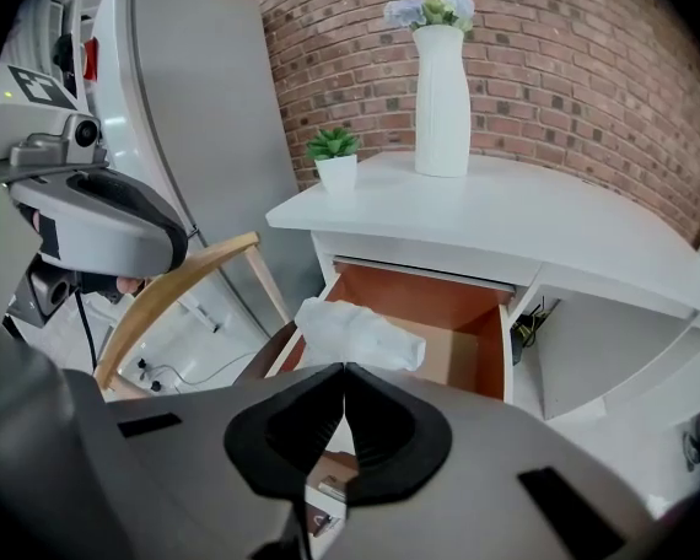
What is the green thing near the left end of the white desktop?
It's a small succulent-like plant in a white pot.

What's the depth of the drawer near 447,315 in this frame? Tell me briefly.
Roughly 0.312 meters from the viewpoint.

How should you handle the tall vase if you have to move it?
Grip it gently but firmly around the body and keep it upright, as it could tip over or break.

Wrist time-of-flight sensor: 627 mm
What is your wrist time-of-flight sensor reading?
It reads 627 mm.

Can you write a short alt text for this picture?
A gripper in front of a white desk with an open drawer, with a vase of flowers and a small plant on top, against a brick wall.

